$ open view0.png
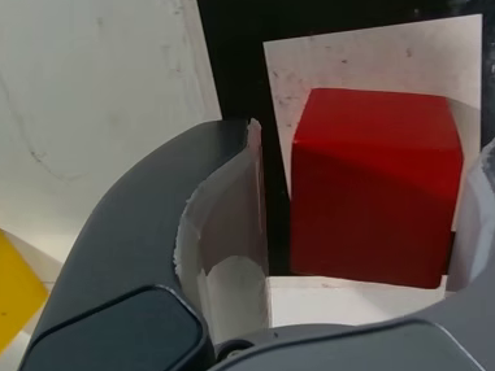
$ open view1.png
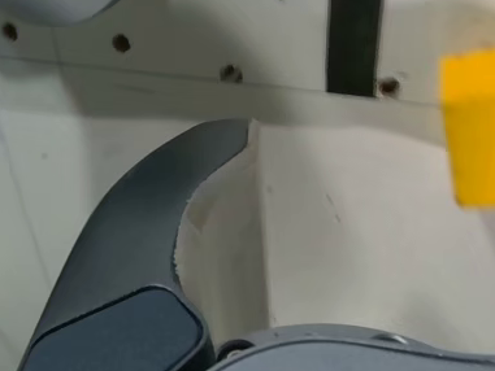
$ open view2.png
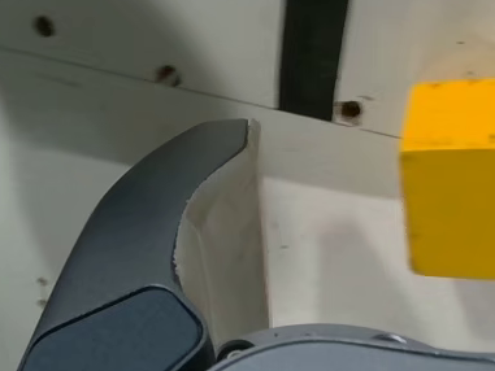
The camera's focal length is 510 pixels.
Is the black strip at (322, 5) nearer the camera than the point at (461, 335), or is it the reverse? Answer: Going with the black strip at (322, 5).
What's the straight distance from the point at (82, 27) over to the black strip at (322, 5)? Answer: Somewhere around 3.5 inches.
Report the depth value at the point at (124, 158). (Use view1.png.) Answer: I'd estimate 10.1 inches.
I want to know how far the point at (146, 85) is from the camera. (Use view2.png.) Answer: It's 7.3 inches away.
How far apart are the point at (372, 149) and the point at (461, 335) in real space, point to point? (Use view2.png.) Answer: Roughly 3.6 inches in a straight line.
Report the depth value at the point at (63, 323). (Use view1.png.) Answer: Around 2.8 inches.
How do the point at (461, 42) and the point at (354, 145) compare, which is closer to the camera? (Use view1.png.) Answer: The point at (461, 42) sits closer.
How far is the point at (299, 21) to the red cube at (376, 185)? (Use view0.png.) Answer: It's about 2.3 inches.
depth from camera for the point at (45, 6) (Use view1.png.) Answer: 8.1 inches, roughly.
